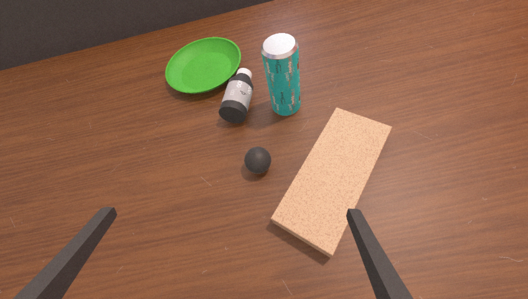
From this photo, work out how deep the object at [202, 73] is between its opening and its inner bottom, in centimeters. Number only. 2.0
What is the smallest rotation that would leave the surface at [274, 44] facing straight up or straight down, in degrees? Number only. 0
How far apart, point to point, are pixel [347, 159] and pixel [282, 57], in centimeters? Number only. 16.9
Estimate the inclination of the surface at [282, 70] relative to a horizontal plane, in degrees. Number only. 90
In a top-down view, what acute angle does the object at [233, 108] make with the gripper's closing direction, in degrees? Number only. 80
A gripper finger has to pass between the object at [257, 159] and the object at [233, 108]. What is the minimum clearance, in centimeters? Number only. 6.9
